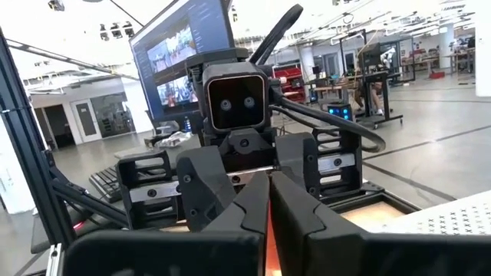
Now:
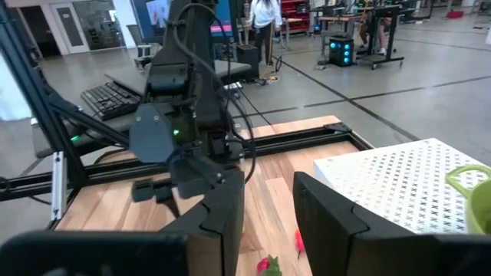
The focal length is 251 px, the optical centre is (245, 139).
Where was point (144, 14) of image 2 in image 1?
[155, 97]
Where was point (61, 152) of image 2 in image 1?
[60, 244]
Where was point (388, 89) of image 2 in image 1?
[395, 146]
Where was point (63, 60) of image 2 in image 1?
[76, 149]
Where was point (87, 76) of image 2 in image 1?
[97, 161]
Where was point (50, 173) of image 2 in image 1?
[43, 272]
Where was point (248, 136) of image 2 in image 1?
hidden
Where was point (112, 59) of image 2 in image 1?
[122, 143]
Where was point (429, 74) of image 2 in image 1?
[432, 128]
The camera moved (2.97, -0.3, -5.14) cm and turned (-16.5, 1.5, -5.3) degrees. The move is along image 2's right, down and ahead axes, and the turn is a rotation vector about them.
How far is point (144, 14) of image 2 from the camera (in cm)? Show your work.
In image 1: (155, 97)
Lens distortion: small
Corrected for the turn = (155, 97) rotated by (16.5, -1.5, 5.3) degrees = (146, 6)
Disparity in y = 6 − 14 = -8 px, too small to triangulate
Depth by eye ≈ 107.0 cm
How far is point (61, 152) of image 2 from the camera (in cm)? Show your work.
In image 1: (60, 244)
Lens distortion: small
Corrected for the turn = (60, 244) rotated by (16.5, -1.5, 5.3) degrees = (57, 151)
Disparity in x = 57 − 61 = -4 px, too small to triangulate
Depth by eye ≈ 57.1 cm
